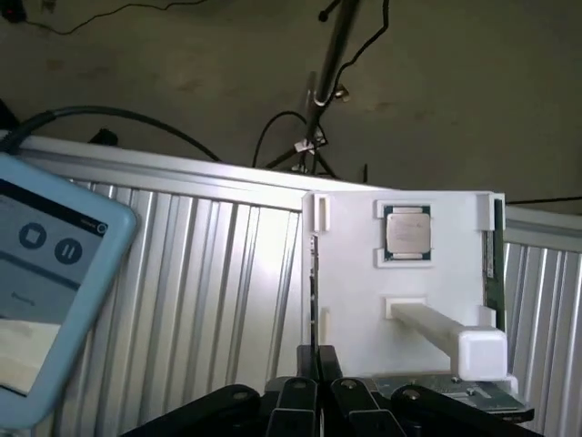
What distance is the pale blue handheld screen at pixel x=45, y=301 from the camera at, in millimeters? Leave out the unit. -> 316
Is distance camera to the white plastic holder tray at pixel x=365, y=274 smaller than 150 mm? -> Nope
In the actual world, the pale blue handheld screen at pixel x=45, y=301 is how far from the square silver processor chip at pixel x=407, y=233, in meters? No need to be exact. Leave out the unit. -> 0.34
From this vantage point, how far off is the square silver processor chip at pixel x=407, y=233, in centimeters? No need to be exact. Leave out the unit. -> 34
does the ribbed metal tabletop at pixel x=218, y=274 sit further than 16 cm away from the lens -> Yep
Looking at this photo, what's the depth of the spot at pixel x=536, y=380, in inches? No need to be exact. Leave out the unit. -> 14
